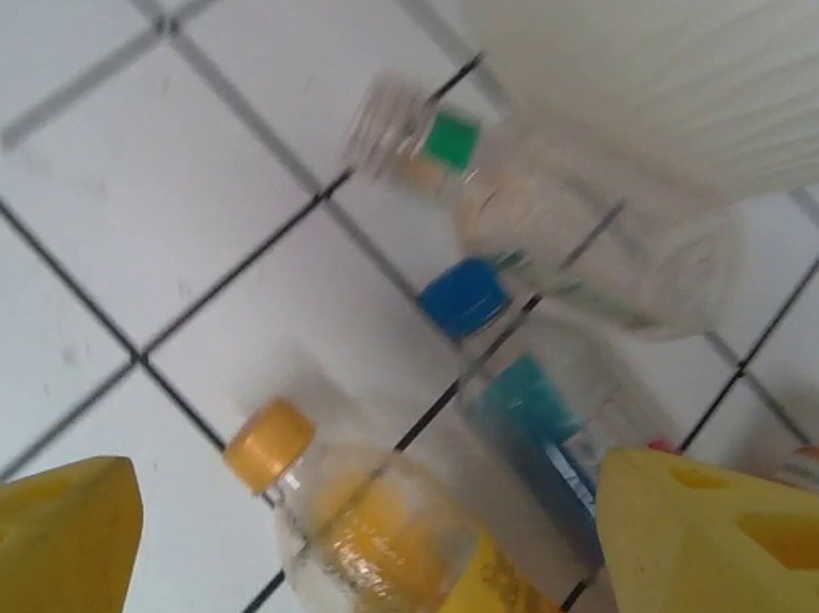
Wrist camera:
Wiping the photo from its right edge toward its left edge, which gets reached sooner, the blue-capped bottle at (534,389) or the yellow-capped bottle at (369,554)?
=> the blue-capped bottle
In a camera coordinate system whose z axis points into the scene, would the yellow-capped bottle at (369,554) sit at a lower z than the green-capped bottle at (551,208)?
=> yes
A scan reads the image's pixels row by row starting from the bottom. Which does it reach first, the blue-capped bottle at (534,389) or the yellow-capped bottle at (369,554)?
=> the yellow-capped bottle
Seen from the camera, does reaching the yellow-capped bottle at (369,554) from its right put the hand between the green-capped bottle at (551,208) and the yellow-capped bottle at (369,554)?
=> yes
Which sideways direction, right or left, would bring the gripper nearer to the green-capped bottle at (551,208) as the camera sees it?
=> right
